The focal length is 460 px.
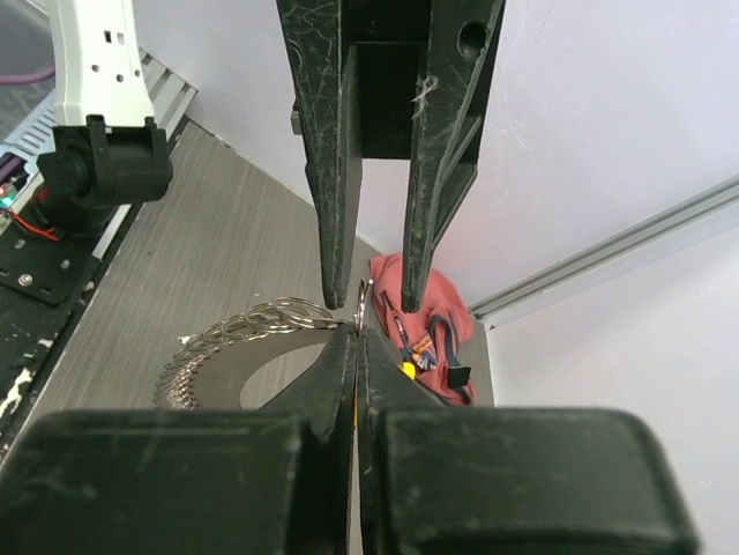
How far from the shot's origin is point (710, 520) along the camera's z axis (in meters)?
0.58

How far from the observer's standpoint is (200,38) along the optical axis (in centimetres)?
61.7

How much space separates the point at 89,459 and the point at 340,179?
0.12 m

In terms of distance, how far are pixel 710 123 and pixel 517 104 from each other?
290 mm

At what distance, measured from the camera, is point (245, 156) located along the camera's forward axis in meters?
0.75

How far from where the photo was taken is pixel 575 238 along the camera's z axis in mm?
859

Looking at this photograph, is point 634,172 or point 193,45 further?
point 634,172

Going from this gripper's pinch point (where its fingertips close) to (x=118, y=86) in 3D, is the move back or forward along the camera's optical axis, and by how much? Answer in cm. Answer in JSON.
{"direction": "forward", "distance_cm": 21.3}

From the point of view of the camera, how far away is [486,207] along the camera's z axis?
2.671ft

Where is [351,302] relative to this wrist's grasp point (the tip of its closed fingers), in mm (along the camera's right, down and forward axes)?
(-16, 13, 566)

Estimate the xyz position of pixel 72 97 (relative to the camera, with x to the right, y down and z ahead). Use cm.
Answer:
(-22.6, -14.4, 34.8)

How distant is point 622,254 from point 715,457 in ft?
1.21

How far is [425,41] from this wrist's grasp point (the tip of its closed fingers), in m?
0.10

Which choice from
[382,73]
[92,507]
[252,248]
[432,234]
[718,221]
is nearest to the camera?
[92,507]

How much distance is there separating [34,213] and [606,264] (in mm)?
886

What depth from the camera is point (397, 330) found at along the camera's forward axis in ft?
2.36

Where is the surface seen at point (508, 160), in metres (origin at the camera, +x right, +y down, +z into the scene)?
(0.237, -0.200, 0.737)

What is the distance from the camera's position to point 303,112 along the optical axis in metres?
0.14

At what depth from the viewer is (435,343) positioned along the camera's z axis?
29.65 inches

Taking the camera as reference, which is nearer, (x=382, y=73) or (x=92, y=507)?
(x=92, y=507)

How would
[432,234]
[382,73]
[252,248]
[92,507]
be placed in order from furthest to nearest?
[252,248]
[382,73]
[432,234]
[92,507]

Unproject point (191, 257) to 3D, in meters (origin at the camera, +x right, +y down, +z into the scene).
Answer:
(-0.207, -0.031, 0.545)

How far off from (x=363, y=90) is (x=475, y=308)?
90.4cm

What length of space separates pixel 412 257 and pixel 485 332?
904mm

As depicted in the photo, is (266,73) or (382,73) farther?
(266,73)

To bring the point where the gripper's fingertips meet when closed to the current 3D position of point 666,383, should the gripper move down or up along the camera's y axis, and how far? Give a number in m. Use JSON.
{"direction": "down", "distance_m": 0.137}

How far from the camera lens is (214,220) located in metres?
0.60
